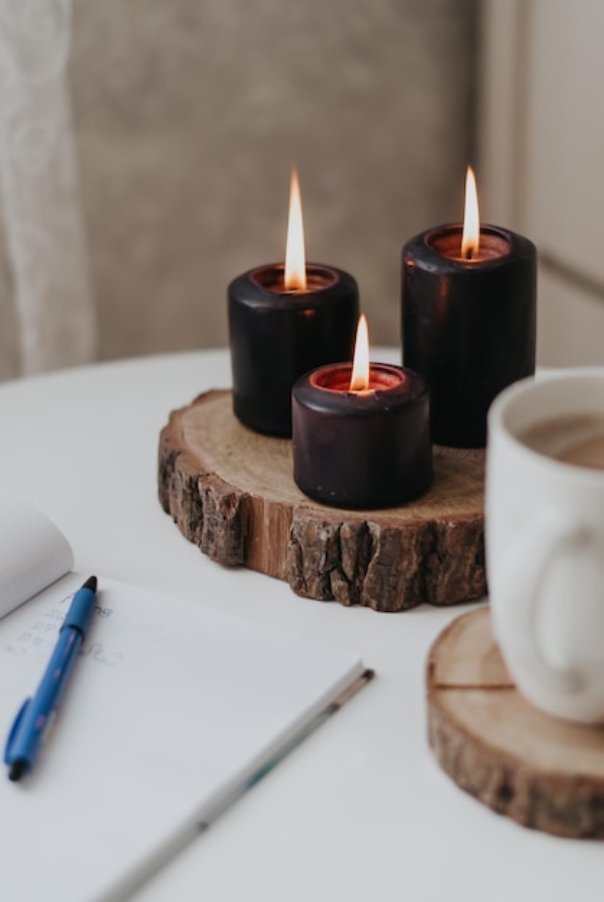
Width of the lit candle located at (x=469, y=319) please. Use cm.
5.5
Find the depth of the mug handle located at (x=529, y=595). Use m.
0.609
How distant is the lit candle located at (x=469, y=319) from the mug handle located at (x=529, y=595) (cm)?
19.3
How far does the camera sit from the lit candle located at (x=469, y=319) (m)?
0.774
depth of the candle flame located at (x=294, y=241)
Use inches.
32.8
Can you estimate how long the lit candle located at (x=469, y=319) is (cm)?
11.6
